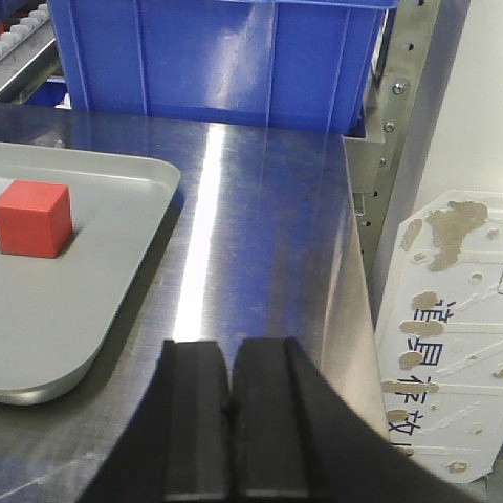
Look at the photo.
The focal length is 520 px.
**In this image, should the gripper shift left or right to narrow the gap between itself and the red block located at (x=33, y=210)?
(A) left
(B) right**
A

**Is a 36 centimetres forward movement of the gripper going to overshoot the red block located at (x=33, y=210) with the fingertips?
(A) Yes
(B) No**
A

